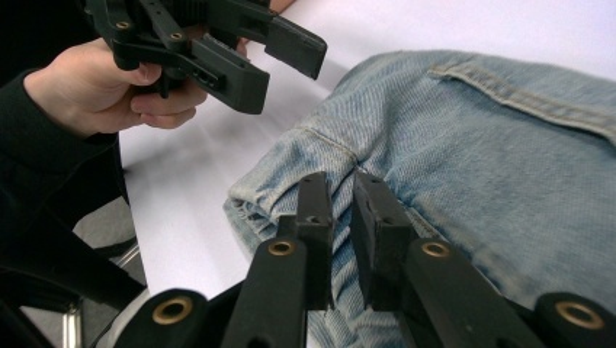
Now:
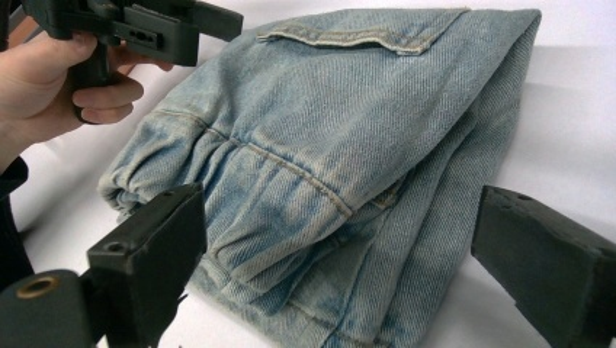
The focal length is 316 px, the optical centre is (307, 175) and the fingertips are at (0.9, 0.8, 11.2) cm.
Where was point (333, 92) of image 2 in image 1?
[527, 180]
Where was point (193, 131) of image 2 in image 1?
[346, 168]
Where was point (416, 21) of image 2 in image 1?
out of view
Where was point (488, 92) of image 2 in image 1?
out of view
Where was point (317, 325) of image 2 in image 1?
out of view
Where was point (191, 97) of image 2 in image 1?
[346, 124]
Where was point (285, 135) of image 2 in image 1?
[457, 214]
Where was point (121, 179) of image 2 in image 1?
[266, 202]
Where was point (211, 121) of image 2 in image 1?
[363, 158]
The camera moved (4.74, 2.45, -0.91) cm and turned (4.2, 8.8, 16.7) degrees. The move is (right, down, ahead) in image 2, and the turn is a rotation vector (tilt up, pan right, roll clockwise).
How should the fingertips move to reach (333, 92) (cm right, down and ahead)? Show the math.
Same point in image 1: (527, 180)
Lens distortion: small
Without the rotation = (527, 180) rotated by (-4.2, -8.8, -16.7) degrees = (458, 150)
Shift in x = 458 − 333 = 125 px
Pixels from centre = 458 − 307 = 151 px
Depth = (focal length × move right − pixels from centre × move ahead) ÷ shift = (316 × 4.74 − 151 × (-0.91)) ÷ 125 = (1497.84 − (-137.41)) ÷ 125 = 1635.25 ÷ 125 = 13.1 cm
Right of the camera = (x − centre x) × depth ÷ focal length = (333 − 307) × 13.1 ÷ 316 = 1.1 cm
Down from the camera = (y − centre y) × depth ÷ focal length = (92 − 175) × 13.1 ÷ 316 = -3.4 cm
From the fingertips = (right, down, depth) − fingertips = (1.1, -3.4, 13.1) − (0.9, 0.8, 11.2) = (0.2, -4.2, 1.9) cm
Would closing now pinch that exact spot? no
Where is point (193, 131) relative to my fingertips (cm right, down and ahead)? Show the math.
Same point in image 1: (346, 168)
Lens distortion: small
Without the rotation = (346, 168) rotated by (-4.2, -8.8, -16.7) degrees = (298, 187)
Shift in x = 298 − 193 = 105 px
Pixels from centre = 298 − 307 = -9 px
Depth = (focal length × move right − pixels from centre × move ahead) ÷ shift = (316 × 4.74 − (-9) × (-0.91)) ÷ 105 = (1497.84 − 8.19) ÷ 105 = 1489.65 ÷ 105 = 14.2 cm
Right of the camera = (x − centre x) × depth ÷ focal length = (193 − 307) × 14.2 ÷ 316 = -5.1 cm
Down from the camera = (y − centre y) × depth ÷ focal length = (131 − 175) × 14.2 ÷ 316 = -2.0 cm
From the fingertips = (right, down, depth) − fingertips = (-5.1, -2.0, 14.2) − (0.9, 0.8, 11.2) = (-6.0, -2.8, 3.0) cm
Would closing now pinch that exact spot? no
